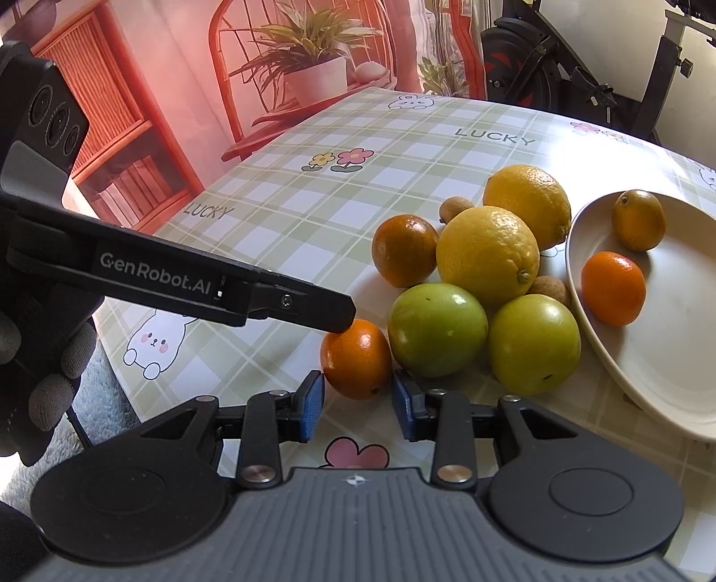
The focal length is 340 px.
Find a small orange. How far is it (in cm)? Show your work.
Pixel: (356, 358)
Opposite edges: (341, 332), (376, 394)
Size in the image = sqrt((376 - 341)^2 + (394 - 332)^2) = 71 px
True size ≈ 3.1 cm
Depth = focal length * true size / size in the image = 340 * 3.1 / 71 = 14.8 cm
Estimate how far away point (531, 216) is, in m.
0.168
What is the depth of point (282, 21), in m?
0.469
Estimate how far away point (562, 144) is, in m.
0.284
